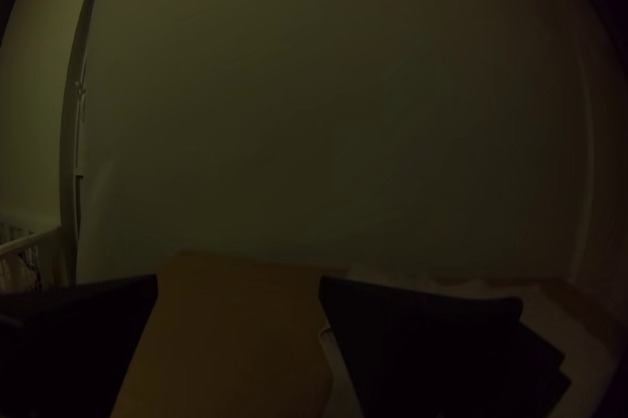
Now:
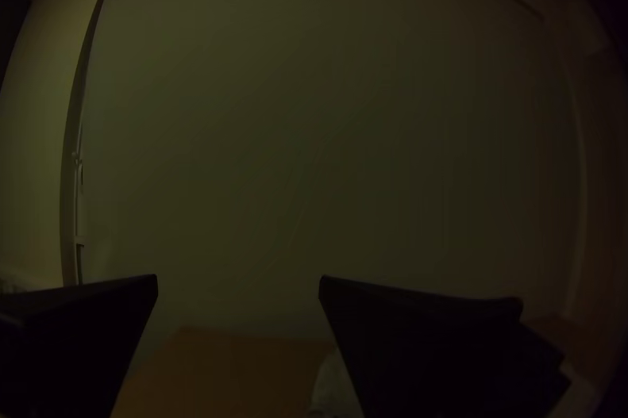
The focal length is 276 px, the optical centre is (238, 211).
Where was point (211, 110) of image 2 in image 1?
[219, 34]
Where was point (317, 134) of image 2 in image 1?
[326, 59]
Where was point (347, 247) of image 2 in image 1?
[356, 171]
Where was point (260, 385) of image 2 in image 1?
[267, 307]
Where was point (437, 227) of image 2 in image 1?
[446, 162]
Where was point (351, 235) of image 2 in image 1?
[360, 160]
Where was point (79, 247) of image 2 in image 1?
[78, 178]
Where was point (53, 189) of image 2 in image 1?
[54, 121]
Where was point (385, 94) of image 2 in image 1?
[393, 29]
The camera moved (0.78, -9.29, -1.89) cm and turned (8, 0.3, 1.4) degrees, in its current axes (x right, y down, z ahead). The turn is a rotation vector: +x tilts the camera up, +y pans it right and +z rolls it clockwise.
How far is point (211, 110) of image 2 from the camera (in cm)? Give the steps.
Same point in image 1: (219, 34)
Lens distortion: too large to triangulate
Estimated depth ≈ 60.3 cm
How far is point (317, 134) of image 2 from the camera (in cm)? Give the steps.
Same point in image 1: (326, 59)
Lens distortion: too large to triangulate
Estimated depth ≈ 56.9 cm
